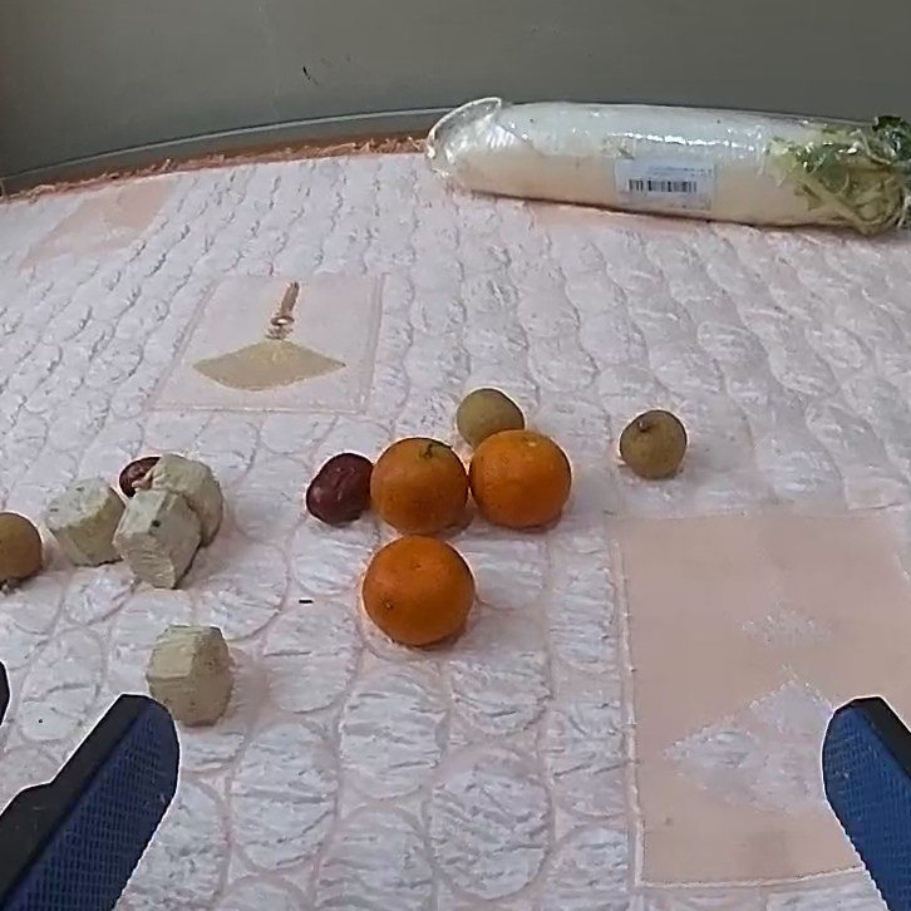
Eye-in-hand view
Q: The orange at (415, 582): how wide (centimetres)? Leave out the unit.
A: 3.3
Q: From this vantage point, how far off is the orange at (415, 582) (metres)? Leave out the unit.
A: 0.220
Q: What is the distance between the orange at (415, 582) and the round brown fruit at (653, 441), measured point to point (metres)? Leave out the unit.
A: 0.104
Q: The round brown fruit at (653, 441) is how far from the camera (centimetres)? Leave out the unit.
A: 27.1
